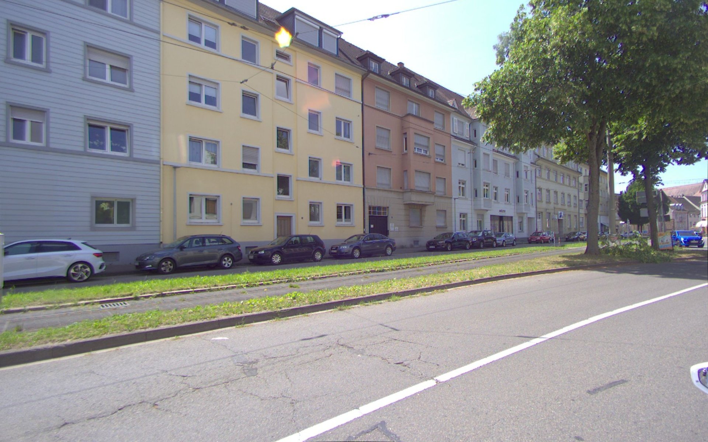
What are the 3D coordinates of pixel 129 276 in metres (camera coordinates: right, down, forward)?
(-5.58, 1.23, 8.92)

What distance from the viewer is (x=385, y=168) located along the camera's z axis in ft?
99.2

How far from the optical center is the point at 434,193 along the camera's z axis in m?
35.2

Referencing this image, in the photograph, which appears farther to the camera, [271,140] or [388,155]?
[388,155]

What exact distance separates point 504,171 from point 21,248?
152ft

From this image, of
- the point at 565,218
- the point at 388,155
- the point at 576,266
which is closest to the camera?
the point at 576,266

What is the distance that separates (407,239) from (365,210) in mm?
5808

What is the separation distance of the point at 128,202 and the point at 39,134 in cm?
406

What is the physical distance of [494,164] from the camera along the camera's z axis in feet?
147

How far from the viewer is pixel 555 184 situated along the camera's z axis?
6105 centimetres

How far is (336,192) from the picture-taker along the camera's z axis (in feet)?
86.1

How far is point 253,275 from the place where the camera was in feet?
34.1

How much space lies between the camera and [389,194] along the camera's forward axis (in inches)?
1195

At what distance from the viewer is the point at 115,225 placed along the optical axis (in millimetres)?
16583

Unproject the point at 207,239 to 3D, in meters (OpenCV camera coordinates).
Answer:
(-6.30, 0.64, 15.37)

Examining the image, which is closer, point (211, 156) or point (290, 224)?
point (211, 156)

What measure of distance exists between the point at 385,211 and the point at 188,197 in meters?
15.7

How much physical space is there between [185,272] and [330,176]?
55.4ft

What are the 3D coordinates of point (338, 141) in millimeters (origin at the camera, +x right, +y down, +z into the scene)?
(-1316, -5762, 26382)

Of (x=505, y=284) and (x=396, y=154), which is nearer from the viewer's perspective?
(x=505, y=284)

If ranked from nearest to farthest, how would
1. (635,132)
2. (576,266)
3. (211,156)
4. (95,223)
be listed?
(576,266)
(95,223)
(211,156)
(635,132)

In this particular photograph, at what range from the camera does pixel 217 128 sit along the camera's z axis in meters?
20.0

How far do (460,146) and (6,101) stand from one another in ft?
116
